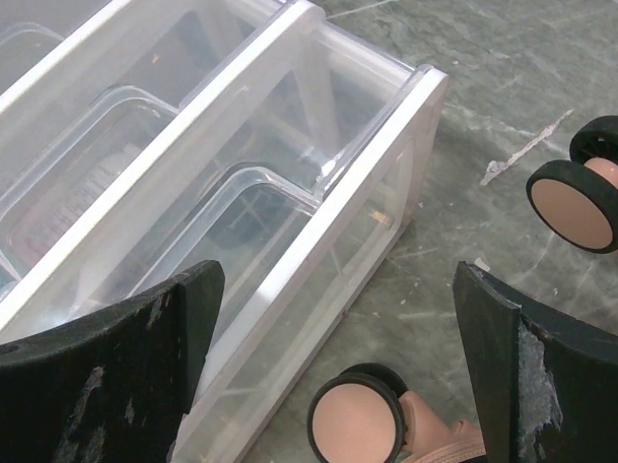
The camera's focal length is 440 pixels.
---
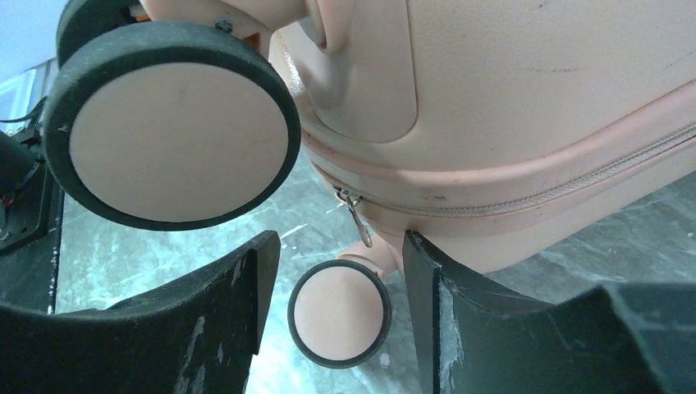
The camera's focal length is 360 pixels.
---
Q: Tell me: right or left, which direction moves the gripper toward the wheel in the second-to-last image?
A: right
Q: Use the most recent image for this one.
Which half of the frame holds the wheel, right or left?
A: left
